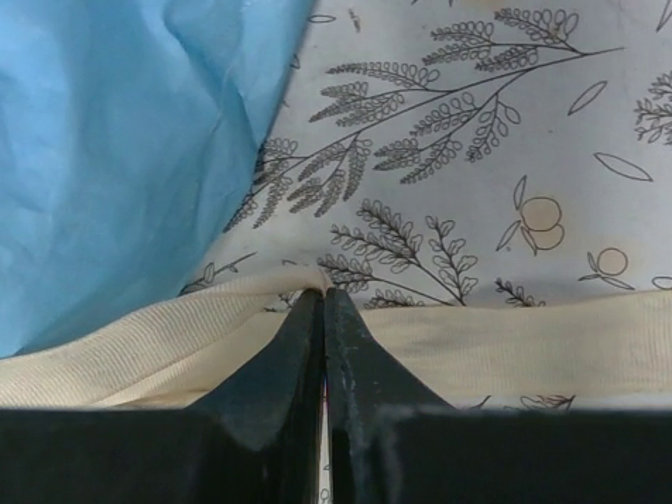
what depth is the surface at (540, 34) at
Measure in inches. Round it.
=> 6 inches.
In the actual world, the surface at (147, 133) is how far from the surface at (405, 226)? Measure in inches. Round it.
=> 3 inches.
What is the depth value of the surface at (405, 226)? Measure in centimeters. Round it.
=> 16 centimeters.
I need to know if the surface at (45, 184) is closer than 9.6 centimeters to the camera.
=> No.
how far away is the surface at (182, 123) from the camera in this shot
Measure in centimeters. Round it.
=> 14 centimeters.
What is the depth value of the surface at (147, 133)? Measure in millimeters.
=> 137 millimeters.
